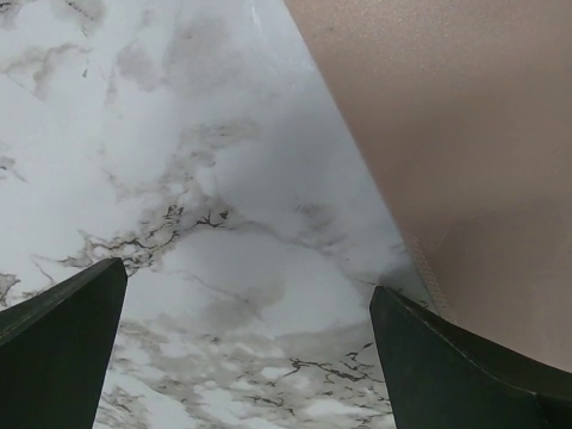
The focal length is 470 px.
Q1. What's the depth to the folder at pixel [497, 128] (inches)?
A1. I'd estimate 4.7 inches.

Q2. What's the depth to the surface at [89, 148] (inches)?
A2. I'd estimate 6.8 inches.

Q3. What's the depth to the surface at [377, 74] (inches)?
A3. I'd estimate 4.9 inches.

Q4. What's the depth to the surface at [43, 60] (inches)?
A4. I'd estimate 6.4 inches.

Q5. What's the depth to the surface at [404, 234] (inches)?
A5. I'd estimate 5.5 inches.

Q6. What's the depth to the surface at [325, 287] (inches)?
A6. I'd estimate 6.3 inches.

